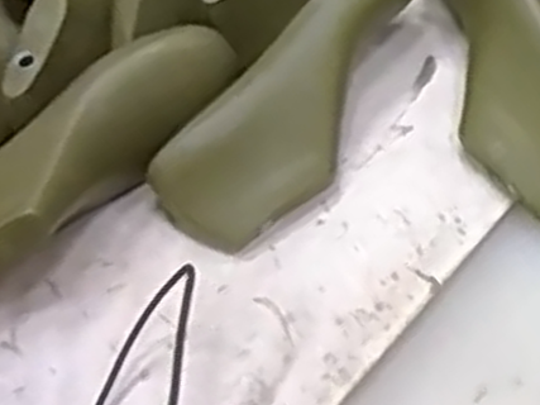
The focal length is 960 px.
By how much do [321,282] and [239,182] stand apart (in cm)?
9.3

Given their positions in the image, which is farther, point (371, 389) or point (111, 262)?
point (111, 262)

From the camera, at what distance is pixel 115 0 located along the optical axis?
740 mm

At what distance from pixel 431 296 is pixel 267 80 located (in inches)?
7.47

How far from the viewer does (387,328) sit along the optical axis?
634 mm

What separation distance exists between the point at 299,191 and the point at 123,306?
0.15 m

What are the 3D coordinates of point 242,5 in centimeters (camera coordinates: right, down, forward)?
(-1.9, -14.1, 72.2)

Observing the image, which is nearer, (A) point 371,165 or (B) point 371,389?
(B) point 371,389

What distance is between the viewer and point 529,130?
0.65 m

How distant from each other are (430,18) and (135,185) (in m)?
0.27

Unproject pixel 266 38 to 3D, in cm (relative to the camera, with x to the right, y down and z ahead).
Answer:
(-0.1, -11.9, 72.6)

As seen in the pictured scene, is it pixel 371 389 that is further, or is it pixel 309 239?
pixel 309 239

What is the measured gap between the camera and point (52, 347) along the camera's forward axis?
0.66 metres

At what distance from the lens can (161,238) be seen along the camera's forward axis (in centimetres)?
70.8

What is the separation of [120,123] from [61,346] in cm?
15.8

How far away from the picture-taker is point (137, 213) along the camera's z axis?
2.378ft

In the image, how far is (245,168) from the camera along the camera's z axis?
0.69m

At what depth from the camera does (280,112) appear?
0.68 metres

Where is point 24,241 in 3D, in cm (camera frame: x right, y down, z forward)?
(-15.7, 2.6, 63.9)

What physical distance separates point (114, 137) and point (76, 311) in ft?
0.40

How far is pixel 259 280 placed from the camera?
0.68 m
